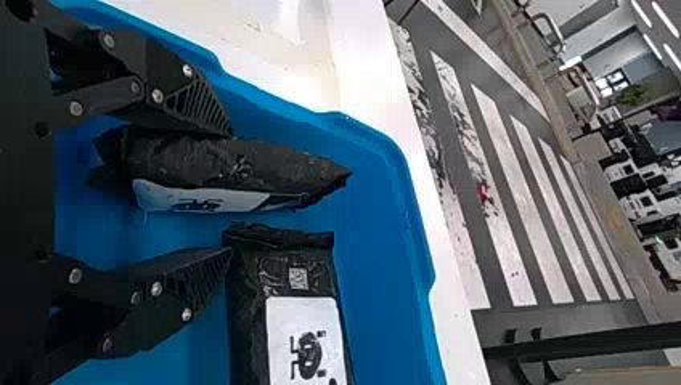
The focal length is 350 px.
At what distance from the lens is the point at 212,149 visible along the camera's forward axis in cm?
16.7

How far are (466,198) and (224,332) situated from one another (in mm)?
2350

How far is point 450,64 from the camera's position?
3.407 m

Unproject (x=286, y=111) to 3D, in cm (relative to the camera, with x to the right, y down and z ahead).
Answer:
(-3.8, -5.2, 22.8)

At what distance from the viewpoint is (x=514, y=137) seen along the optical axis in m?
3.921

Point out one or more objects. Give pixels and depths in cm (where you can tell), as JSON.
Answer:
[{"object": "white label", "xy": [203, 199]}, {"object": "square code", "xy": [293, 278], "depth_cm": 21.8}]

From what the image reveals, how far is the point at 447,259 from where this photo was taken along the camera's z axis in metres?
0.417

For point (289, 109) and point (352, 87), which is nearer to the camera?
point (289, 109)

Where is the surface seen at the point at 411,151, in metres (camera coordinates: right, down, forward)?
(0.089, -0.053, 0.465)

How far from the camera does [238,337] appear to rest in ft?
0.644

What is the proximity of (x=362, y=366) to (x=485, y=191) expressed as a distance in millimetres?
2634

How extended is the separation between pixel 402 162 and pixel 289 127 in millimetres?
99

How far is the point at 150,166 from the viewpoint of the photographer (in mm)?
158

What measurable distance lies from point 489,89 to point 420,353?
4.345m

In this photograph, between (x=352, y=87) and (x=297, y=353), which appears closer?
(x=297, y=353)

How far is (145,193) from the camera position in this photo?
16.9 cm

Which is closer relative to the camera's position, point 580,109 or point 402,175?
point 402,175

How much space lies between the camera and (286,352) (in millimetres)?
195
